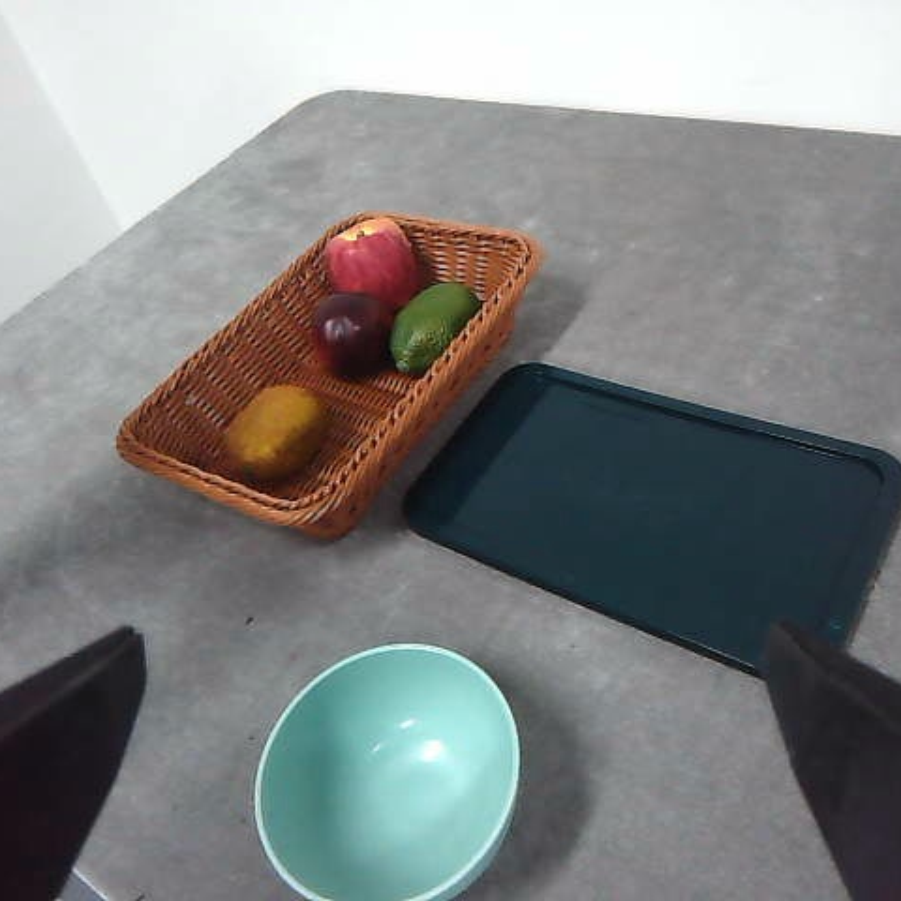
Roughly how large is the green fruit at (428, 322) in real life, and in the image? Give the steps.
Real size ≈ 7.4 cm
Endpoints: (395, 363), (461, 284)
Size in the image = √((461 − 395)² + (363 − 284)²) = 103 px
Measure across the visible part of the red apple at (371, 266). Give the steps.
Real size ≈ 6.6 cm
Endpoints: (329, 275), (413, 258)
Size in the image = √((413 − 329)² + (275 − 258)²) = 86 px
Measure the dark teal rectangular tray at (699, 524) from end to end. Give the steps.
Real size ≈ 26.9 cm
Endpoints: (465, 422), (869, 583)
Size in the image = √((869 − 465)² + (583 − 422)²) = 435 px
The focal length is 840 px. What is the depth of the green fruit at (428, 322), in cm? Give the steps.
Distance from the camera = focal length × real size ÷ size in the image = 840 × 7.4 ÷ 103 = 60.3 cm
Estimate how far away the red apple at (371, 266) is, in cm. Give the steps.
Distance from the camera = focal length × real size ÷ size in the image = 840 × 6.6 ÷ 86 = 64.5 cm
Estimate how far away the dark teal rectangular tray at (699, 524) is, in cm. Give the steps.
Distance from the camera = focal length × real size ÷ size in the image = 840 × 26.9 ÷ 435 = 51.9 cm
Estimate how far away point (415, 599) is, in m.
0.50
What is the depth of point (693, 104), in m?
0.81
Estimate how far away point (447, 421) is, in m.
0.60
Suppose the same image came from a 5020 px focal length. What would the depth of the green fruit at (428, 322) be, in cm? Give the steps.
Distance from the camera = focal length × real size ÷ size in the image = 5020 × 7.4 ÷ 103 = 360.7 cm
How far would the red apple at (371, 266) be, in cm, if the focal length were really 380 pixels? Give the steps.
Distance from the camera = focal length × real size ÷ size in the image = 380 × 6.6 ÷ 86 = 29.2 cm
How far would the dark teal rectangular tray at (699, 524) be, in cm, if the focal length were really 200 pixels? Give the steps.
Distance from the camera = focal length × real size ÷ size in the image = 200 × 26.9 ÷ 435 = 12.4 cm
